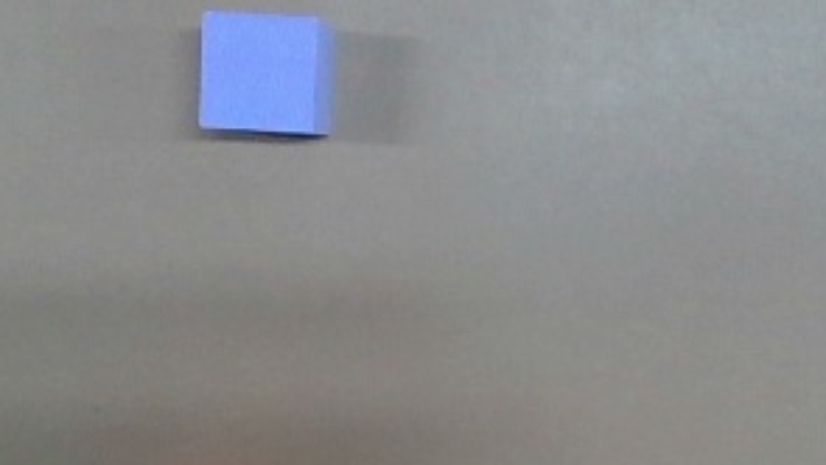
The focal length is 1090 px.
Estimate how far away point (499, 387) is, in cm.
63.0
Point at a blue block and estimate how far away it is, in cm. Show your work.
Location: (264, 63)
Edge pixels: (202, 69), (331, 77)
Apparent size = √((331 - 202)² + (77 - 69)²) = 129 px
Actual size ≈ 6.5 cm
Depth = focal length · actual size / apparent size = 1090 · 6.5 / 129 = 54.9 cm
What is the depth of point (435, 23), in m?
0.61
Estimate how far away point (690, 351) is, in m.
0.63
